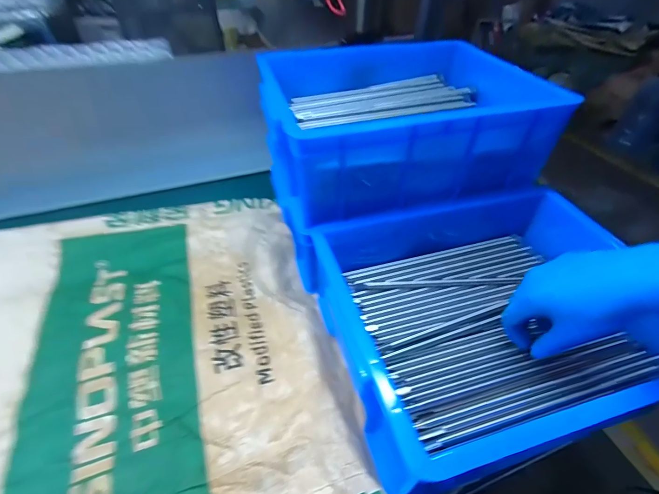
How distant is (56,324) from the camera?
410 millimetres

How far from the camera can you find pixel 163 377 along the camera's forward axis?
37.7 cm

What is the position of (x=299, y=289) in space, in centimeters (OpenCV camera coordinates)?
(-4.3, 6.0, 47.4)

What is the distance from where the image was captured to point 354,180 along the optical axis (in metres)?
0.374

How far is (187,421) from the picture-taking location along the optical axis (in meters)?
0.344

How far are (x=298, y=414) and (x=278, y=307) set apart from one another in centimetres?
14.5

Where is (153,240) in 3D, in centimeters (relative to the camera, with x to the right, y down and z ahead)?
(-28.5, -1.0, 53.8)

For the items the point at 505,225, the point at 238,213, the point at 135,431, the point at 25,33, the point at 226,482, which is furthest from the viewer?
the point at 25,33

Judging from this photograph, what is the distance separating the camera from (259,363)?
385mm

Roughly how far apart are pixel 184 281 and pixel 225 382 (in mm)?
176

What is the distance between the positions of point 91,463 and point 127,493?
0.159 feet

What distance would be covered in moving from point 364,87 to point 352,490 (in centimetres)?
55.3

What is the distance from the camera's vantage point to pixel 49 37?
1.552 meters

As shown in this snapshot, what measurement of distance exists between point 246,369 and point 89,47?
0.828 meters

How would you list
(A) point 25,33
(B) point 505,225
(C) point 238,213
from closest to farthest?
(B) point 505,225, (C) point 238,213, (A) point 25,33

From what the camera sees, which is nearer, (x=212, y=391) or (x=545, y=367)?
(x=545, y=367)

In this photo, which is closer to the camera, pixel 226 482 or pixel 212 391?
pixel 226 482

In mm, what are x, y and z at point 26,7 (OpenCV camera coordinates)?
(-1523, -1202, 1681)

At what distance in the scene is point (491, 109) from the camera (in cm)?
36.7

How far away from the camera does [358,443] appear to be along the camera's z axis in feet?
1.068

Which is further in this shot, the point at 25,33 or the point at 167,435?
the point at 25,33

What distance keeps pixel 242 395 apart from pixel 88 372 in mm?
180

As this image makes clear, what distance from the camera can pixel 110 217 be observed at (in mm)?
548
